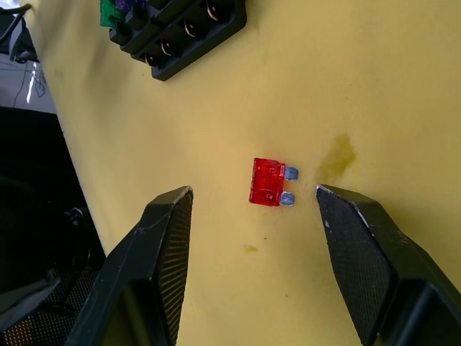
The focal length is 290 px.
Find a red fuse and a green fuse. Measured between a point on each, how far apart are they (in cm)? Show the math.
Red fuse: at (271, 173), depth: about 11.1 cm
Green fuse: at (111, 14), depth: about 14.1 cm
Offset across the image: about 11.0 cm
Depth offset = 14.1 - 11.1 = 3.0 cm
Straight-line distance = sqrt(offset across the image^2 + depth offset^2) = sqrt(11.0^2 + 3.0^2) = 11.4 cm
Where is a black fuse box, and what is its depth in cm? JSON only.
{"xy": [168, 34], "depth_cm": 14.1}
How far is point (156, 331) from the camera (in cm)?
6.5
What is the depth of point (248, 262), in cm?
12.4
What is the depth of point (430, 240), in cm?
7.8
